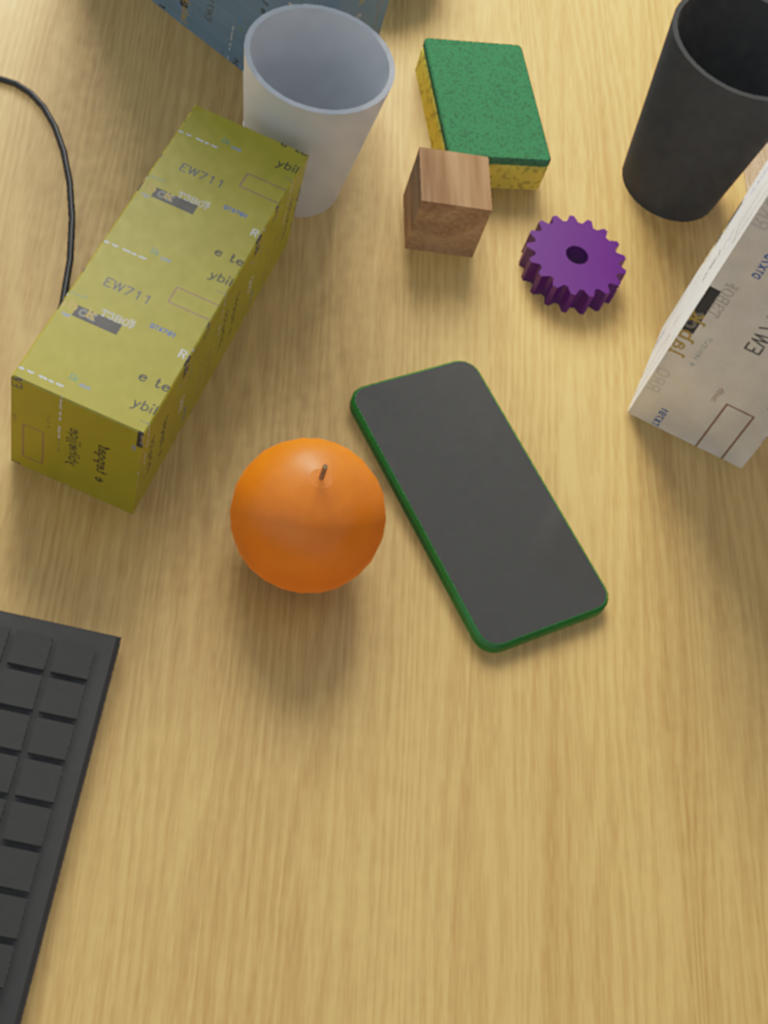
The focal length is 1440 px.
- Check whether the gear located at column 572, row 264 lies at a greater depth than point column 518, row 843.
- yes
- What's the depth to point column 254, row 787? Tell me briefly.
- 63.7cm or so.
- Is point column 711, row 437 more distant from the camera than 200cm?
- no
- how far away is the sponge located at column 484, row 108 from the camera in this shot
Answer in a sentence.
- I'd estimate 85.2cm.
